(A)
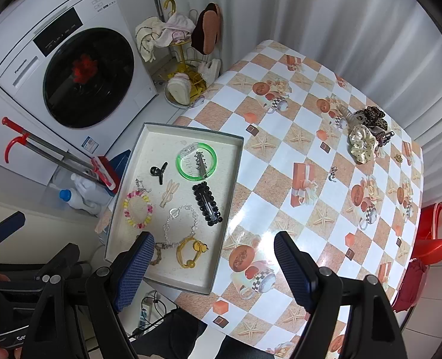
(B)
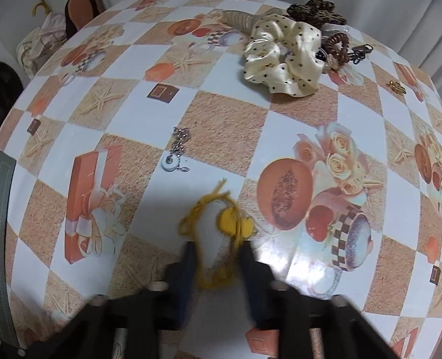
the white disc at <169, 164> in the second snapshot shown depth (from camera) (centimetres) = 15
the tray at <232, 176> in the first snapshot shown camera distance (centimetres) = 35
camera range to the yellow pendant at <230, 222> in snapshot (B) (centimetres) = 13
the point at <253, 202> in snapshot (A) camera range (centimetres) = 34
